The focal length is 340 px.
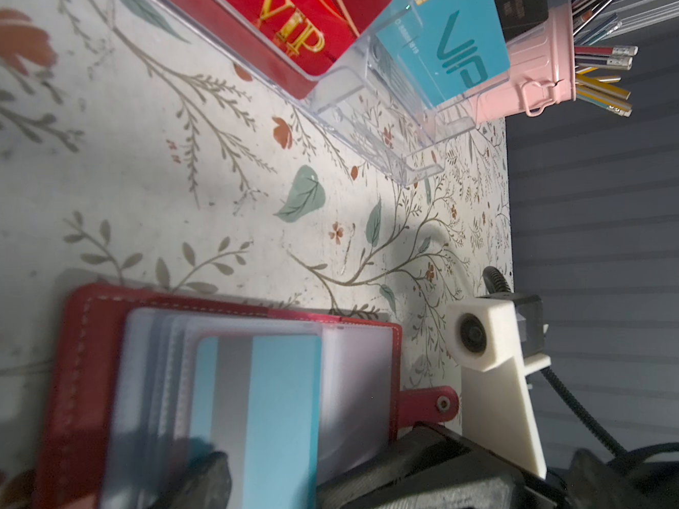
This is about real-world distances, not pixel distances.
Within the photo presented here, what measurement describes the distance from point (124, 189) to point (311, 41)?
8.3 cm

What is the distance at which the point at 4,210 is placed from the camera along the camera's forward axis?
0.086m

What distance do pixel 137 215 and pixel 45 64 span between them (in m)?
0.035

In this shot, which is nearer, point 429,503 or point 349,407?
point 429,503

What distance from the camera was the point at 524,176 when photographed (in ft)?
2.118

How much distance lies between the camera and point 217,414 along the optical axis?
4.14 inches

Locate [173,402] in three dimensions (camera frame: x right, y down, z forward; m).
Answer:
(-0.042, 0.037, 0.098)

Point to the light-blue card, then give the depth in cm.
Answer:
[278,418], 12.2 cm

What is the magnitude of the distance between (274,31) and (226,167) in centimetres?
4.8

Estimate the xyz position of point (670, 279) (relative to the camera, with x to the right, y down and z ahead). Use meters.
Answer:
(0.565, 0.039, 0.497)

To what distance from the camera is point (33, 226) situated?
0.090 metres

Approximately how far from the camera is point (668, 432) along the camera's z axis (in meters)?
0.489

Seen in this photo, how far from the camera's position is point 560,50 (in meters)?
0.329

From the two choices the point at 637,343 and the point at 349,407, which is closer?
the point at 349,407

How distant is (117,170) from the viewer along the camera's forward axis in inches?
4.09

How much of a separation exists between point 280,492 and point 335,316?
2.69 inches

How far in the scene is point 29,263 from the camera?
8.9cm

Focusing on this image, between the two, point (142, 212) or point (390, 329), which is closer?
point (142, 212)
